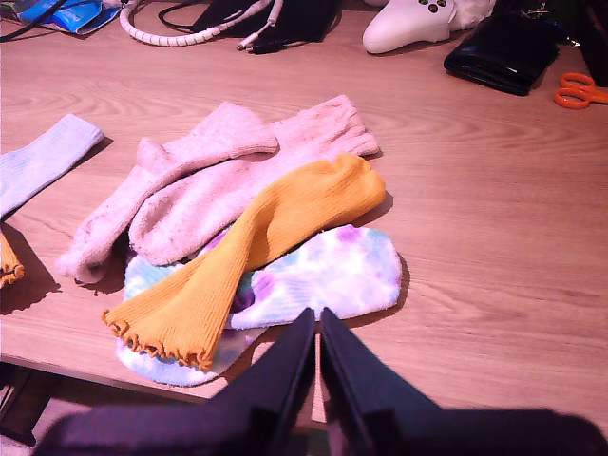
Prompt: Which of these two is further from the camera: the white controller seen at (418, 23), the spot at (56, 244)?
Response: white controller seen at (418, 23)

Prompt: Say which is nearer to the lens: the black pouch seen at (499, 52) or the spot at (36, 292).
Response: spot at (36, 292)

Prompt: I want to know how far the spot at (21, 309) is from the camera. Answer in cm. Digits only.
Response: 32.1

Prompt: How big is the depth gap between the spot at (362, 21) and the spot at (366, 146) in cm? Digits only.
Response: 17.9

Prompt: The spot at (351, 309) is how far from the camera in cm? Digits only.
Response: 27.4

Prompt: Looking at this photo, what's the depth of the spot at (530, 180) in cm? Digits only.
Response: 36.1

